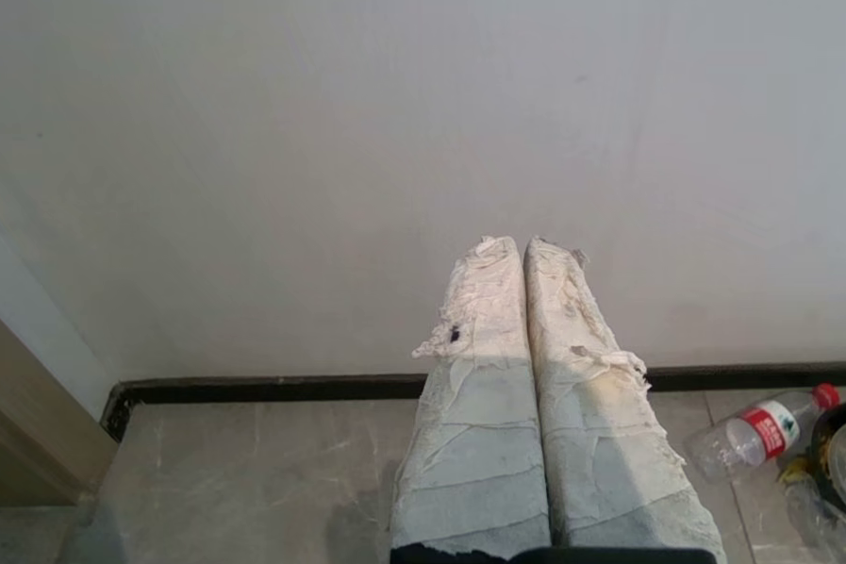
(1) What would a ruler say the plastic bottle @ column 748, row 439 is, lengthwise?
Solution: Around 21.0 cm
